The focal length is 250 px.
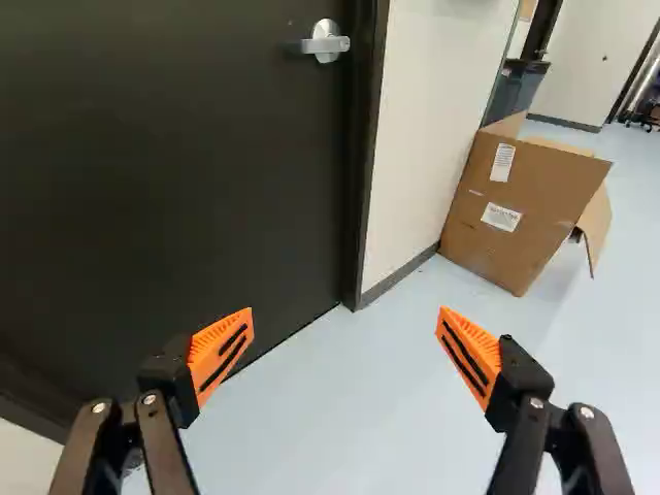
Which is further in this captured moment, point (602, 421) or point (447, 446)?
point (447, 446)

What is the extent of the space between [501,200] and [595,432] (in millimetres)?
1270

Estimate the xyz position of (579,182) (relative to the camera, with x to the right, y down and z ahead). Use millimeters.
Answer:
(911, -289, 913)

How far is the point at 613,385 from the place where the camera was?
93.1 centimetres

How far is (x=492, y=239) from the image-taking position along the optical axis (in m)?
1.234

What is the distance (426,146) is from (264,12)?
25.34 inches

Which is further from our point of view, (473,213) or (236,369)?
(473,213)

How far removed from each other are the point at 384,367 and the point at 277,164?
33.61 inches

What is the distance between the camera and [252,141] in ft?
1.886

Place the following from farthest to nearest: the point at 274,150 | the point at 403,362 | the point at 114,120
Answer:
1. the point at 403,362
2. the point at 274,150
3. the point at 114,120

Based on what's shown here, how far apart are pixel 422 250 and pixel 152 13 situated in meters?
1.304

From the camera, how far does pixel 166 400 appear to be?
10.4cm

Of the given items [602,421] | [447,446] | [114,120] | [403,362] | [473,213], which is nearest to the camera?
[602,421]

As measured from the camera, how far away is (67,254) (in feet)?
1.503

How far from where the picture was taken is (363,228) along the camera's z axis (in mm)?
895

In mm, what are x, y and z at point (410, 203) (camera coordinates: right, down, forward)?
(305, -231, 1039)

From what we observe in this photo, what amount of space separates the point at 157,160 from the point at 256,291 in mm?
457

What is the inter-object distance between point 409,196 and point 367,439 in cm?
90.5

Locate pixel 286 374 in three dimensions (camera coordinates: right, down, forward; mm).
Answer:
(-211, 468, 982)

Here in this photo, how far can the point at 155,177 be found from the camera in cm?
49.1

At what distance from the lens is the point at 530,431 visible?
3.60 inches

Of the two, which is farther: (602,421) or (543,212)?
(543,212)

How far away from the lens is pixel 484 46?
32.53 inches
